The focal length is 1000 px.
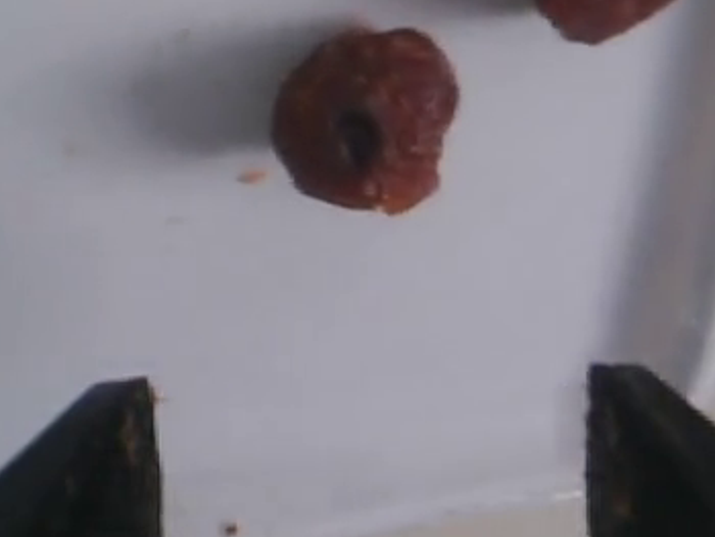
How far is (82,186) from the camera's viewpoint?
152 mm

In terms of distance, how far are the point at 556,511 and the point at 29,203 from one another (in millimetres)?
135

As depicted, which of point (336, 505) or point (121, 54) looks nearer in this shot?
point (121, 54)

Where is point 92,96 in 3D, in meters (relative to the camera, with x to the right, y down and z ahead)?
(-0.038, -0.025, 0.144)

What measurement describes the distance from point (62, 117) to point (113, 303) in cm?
3.4

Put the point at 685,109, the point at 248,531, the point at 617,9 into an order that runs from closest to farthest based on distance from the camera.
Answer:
the point at 617,9 < the point at 685,109 < the point at 248,531

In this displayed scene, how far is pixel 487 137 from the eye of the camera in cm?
16.7

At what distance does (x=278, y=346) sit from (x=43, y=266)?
4.3cm

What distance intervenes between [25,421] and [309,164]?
7.3cm

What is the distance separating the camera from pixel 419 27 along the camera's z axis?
0.15 meters

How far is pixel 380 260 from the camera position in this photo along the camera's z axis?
6.89 inches

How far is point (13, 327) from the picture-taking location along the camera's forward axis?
0.534 feet

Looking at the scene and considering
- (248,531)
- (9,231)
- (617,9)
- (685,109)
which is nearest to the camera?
(617,9)

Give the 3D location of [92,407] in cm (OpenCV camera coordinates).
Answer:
(-2.8, 1.5, 10.9)

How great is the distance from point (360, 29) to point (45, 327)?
7.0 centimetres

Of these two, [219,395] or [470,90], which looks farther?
[219,395]

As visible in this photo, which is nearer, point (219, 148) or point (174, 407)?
point (219, 148)

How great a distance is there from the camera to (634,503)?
0.345 feet

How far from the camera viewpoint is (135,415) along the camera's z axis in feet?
0.36

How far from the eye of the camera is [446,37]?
0.15 meters

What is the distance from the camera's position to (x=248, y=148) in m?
0.15

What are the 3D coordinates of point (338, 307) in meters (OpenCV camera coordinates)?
(-0.003, 0.007, 0.178)

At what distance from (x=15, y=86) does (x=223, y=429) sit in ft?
0.25
